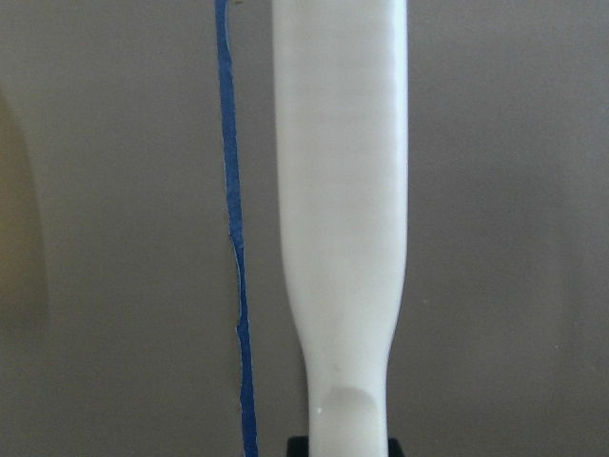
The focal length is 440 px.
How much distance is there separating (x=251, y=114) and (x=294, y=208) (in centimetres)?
20.6

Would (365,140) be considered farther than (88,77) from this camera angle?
No

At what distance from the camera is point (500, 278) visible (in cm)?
28.1

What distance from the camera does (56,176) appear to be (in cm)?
31.7

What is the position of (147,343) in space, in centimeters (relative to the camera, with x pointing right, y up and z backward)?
(-11.2, -8.2, -31.2)

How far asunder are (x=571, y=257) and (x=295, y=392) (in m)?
0.198

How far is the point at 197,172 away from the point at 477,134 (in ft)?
0.614

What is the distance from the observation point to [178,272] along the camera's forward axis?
1.011 feet

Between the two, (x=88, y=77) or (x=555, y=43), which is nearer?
(x=555, y=43)

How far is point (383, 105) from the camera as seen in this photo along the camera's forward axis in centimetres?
10.5

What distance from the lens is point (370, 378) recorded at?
4.27 inches

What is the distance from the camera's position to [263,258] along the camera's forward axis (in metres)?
0.300

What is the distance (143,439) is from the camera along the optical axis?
1.028 ft

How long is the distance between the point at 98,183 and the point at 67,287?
0.259 ft

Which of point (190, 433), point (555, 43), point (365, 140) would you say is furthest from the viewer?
point (190, 433)

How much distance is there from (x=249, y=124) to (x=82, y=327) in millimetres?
190

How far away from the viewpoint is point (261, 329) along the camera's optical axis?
0.988ft

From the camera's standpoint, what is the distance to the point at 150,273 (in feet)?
1.019

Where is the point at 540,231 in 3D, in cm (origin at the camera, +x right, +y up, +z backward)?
(14.8, -0.3, -27.7)

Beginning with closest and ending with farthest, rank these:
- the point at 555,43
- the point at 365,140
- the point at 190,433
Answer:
the point at 365,140 → the point at 555,43 → the point at 190,433

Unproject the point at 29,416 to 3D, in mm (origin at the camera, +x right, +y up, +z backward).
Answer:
(-204, -140, -324)

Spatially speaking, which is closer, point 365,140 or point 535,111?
point 365,140

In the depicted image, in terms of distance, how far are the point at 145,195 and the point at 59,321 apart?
113mm
